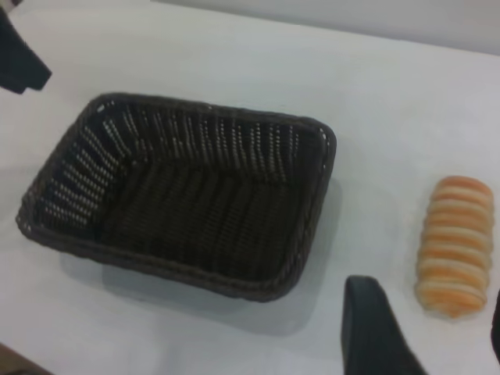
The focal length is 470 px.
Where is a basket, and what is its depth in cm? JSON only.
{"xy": [198, 194], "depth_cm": 56.3}
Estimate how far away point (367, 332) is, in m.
0.095
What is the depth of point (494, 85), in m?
0.585
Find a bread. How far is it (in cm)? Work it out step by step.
Location: (454, 265)
Endpoints: (447, 316), (465, 177)
Span in pixels = √((465 - 447)² + (316 - 177)²) = 140 px
Real span ≈ 13.7 cm
Depth = focal length · real span / span in pixels = 470 · 13.7 / 140 = 46.0 cm
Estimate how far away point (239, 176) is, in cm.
56.7
